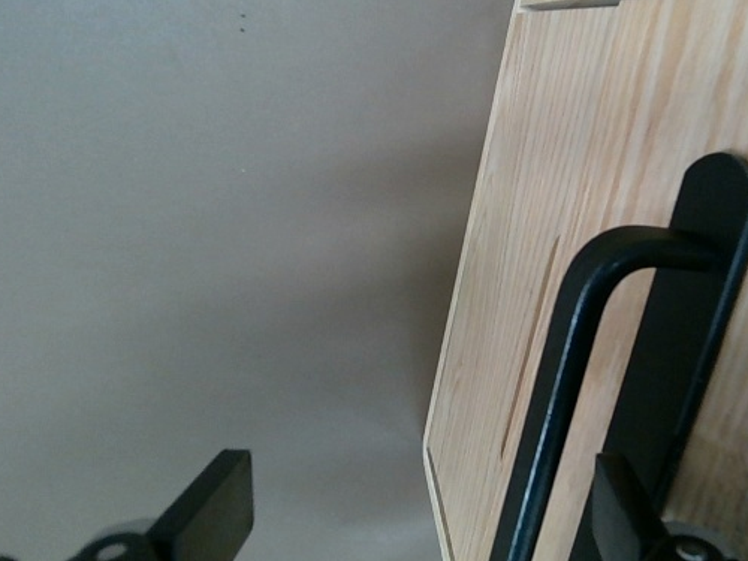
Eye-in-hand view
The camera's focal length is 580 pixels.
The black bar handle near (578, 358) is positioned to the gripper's right.
